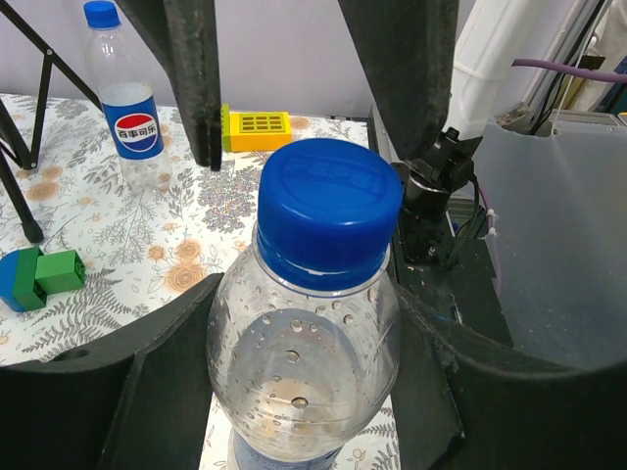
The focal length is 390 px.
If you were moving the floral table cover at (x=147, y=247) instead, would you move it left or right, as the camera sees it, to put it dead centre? Right.
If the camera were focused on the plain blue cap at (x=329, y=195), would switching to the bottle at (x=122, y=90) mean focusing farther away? Yes.
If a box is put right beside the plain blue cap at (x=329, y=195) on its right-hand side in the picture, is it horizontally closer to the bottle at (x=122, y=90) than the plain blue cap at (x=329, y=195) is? No.
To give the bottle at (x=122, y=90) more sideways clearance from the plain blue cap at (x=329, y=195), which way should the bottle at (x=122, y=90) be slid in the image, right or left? Left.
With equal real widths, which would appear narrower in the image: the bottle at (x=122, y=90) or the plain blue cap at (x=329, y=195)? The bottle.
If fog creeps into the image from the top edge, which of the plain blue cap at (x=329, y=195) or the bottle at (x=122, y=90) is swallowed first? The bottle.
